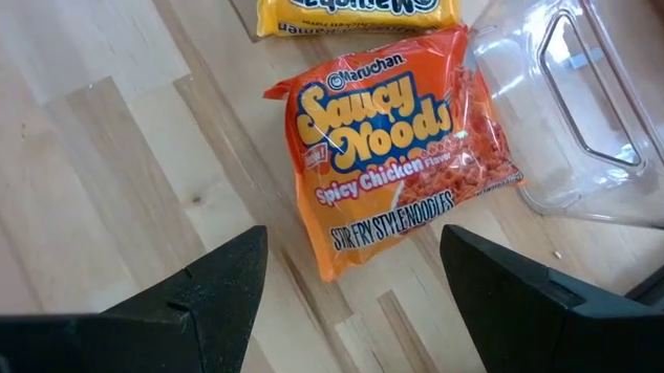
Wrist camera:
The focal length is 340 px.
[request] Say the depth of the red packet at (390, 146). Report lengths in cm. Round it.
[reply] 19 centimetres.
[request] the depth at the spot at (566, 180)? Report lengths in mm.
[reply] 246 millimetres.
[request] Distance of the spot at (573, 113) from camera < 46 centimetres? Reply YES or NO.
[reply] YES.
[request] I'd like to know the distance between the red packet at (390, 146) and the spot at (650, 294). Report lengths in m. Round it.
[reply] 0.22 metres.
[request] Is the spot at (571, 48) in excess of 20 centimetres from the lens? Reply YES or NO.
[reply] YES.
